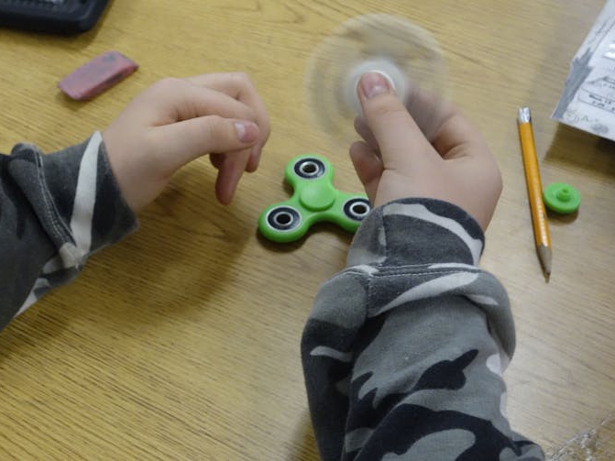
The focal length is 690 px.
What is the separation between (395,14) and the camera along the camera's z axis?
2.37 ft

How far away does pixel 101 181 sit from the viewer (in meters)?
0.55

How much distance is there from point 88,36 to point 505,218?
47 cm

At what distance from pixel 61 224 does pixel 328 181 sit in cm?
22

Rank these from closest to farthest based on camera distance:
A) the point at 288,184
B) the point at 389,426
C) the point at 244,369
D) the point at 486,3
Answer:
1. the point at 389,426
2. the point at 244,369
3. the point at 288,184
4. the point at 486,3

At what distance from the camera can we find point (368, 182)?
569 millimetres

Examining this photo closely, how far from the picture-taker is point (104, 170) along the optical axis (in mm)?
551

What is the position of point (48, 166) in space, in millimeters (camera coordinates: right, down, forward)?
(-204, -50, 543)

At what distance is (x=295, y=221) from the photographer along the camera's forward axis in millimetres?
567

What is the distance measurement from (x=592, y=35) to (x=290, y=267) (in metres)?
0.40

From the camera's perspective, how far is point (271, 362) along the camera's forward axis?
1.63 ft

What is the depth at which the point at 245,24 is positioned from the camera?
727 millimetres

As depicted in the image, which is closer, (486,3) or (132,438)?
(132,438)

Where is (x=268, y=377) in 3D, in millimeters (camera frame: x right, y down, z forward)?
(-28, 104, 489)

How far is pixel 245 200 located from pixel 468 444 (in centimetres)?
29

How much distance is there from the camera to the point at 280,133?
0.63 meters

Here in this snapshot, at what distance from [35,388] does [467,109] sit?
435 mm

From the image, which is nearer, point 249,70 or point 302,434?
point 302,434

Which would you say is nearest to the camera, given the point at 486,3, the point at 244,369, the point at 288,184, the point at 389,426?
the point at 389,426

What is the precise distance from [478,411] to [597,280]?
0.63 feet

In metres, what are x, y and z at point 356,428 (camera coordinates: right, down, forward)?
(0.03, 0.12, 0.42)

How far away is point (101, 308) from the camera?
53 centimetres

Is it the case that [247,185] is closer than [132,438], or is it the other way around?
[132,438]
